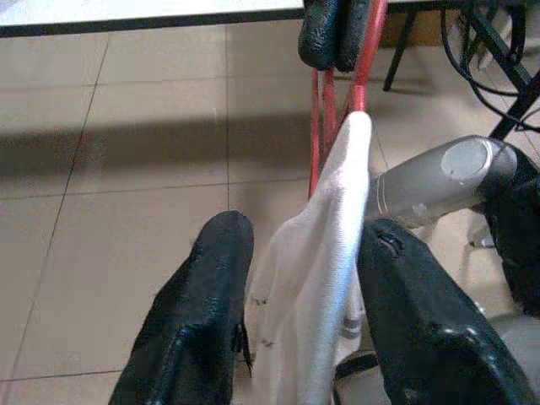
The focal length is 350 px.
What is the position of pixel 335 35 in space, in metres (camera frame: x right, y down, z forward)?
(0.026, -0.071, 0.143)

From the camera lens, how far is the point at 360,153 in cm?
9.2

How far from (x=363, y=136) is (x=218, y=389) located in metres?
0.074

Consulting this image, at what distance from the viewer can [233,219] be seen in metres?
0.090

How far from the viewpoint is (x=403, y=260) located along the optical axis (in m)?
0.071

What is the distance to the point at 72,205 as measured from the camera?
1084 millimetres

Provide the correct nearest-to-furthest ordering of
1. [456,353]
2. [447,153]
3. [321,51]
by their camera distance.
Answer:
[456,353] < [321,51] < [447,153]

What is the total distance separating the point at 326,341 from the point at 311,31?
121 mm

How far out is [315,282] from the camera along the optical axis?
0.081m

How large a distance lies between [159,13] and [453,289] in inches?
20.00

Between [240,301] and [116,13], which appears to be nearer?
[240,301]

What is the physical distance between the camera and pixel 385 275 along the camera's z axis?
0.074m

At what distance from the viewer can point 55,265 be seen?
98.7 cm

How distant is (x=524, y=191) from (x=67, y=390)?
103.6 centimetres

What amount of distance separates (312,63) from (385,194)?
14.62 inches

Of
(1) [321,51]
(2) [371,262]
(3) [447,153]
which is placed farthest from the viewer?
(3) [447,153]

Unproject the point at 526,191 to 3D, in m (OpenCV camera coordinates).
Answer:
(0.261, -0.011, 0.347)

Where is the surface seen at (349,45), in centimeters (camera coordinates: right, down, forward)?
(3.2, -6.5, 14.0)

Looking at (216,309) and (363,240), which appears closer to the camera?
(216,309)

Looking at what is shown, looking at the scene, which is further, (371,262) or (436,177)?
(436,177)

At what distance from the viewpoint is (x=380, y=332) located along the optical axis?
7.4 cm

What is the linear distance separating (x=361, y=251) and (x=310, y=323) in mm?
21

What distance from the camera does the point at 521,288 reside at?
360mm
